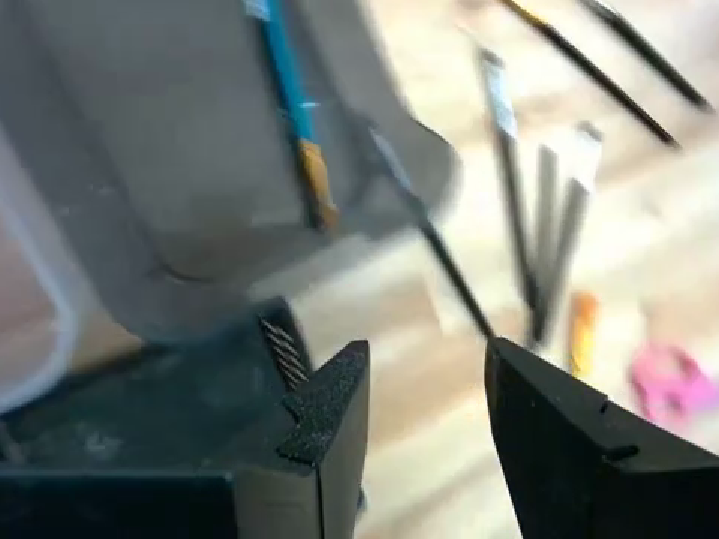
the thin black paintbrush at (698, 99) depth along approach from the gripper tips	10.1 inches
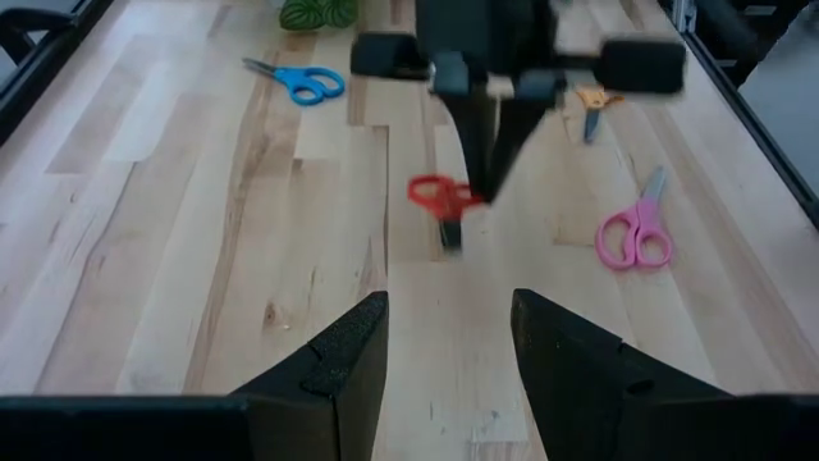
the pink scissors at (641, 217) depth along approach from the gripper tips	9.1 inches
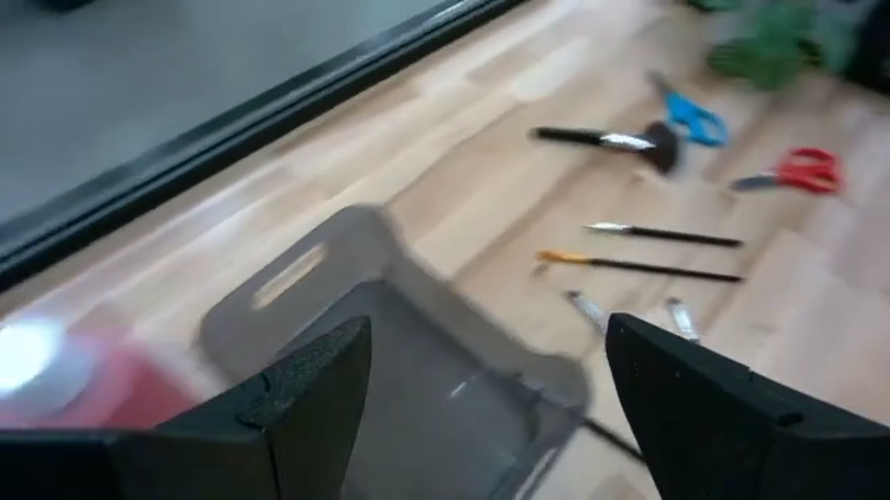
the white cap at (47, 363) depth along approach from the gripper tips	1.3 inches
